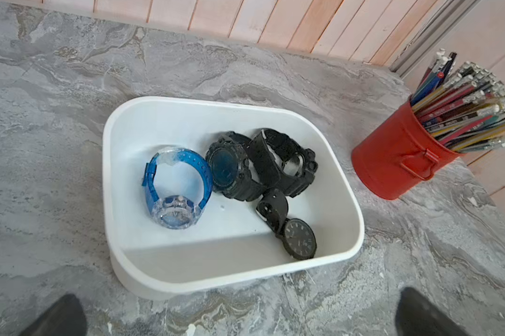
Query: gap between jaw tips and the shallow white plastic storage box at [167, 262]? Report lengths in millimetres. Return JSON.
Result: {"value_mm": 196}
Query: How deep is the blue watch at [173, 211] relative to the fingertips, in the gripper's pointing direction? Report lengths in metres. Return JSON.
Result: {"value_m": 0.148}
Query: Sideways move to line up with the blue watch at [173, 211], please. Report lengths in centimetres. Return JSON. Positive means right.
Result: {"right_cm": -5.6}
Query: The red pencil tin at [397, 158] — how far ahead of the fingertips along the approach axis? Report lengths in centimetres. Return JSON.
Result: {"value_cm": 28.2}
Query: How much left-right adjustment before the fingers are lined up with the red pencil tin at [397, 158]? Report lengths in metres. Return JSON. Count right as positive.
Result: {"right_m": 0.202}
